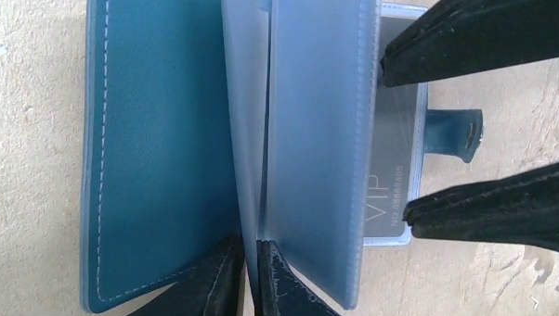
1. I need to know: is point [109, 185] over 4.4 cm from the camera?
Yes.
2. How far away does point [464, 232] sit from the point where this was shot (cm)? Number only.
9.5
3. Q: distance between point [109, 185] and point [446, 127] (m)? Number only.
0.133
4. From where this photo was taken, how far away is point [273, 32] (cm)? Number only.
13.5
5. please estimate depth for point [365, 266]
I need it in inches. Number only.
7.7
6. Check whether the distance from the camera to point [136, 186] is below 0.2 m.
Yes.
